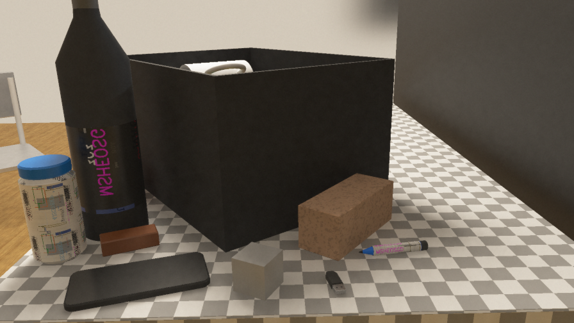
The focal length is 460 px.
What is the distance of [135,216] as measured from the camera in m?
0.619

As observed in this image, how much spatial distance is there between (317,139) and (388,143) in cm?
14.9

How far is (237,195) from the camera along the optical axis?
0.564 m

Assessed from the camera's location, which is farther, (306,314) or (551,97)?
(551,97)

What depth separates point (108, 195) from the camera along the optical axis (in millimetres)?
590

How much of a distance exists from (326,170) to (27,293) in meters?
0.392

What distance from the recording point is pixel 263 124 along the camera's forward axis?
56.2 centimetres

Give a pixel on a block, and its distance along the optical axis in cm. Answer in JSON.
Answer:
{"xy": [257, 270], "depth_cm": 46.8}

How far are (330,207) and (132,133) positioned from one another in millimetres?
275

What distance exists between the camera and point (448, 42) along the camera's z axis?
1155 millimetres

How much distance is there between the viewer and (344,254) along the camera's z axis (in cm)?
55.8

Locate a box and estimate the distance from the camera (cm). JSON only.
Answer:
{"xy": [344, 215], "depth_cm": 54.0}

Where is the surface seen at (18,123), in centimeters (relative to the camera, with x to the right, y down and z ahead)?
(-143.9, -20.5, 244.5)

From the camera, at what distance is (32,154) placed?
2298 mm

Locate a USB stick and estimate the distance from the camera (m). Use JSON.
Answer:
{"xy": [335, 282], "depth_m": 0.491}

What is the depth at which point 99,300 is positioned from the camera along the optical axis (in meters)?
0.467

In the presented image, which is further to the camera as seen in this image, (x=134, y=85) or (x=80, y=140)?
(x=134, y=85)

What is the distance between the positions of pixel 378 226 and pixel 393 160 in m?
0.327

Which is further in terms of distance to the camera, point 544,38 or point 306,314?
point 544,38

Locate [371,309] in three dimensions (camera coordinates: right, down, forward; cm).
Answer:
(8.5, 14.9, 45.8)
